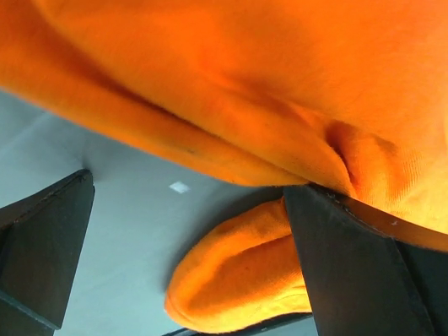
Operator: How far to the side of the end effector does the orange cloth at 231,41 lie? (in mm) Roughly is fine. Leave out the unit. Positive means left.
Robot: -13
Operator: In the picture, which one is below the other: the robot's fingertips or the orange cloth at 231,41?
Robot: the robot's fingertips
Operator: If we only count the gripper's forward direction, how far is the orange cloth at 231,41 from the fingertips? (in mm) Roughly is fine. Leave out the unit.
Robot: 5
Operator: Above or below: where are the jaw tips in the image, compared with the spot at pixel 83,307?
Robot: above
